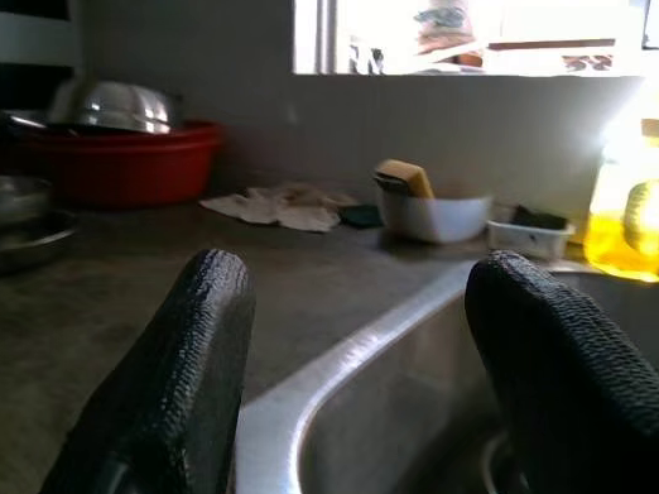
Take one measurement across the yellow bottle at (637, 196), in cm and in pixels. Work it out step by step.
Physical span ≈ 15.8 cm
Endpoints: (618, 275), (657, 119)
Span in pixels = √((657 − 618)² + (275 − 119)²) = 161 px
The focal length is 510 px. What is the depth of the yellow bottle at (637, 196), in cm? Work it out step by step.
Depth = focal length × physical span ÷ span in pixels = 510 × 15.8 ÷ 161 = 50.0 cm
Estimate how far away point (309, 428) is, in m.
0.266
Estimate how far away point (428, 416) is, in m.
0.432
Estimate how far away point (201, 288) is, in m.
0.083
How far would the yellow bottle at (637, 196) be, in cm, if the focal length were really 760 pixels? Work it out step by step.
Depth = focal length × physical span ÷ span in pixels = 760 × 15.8 ÷ 161 = 74.6 cm
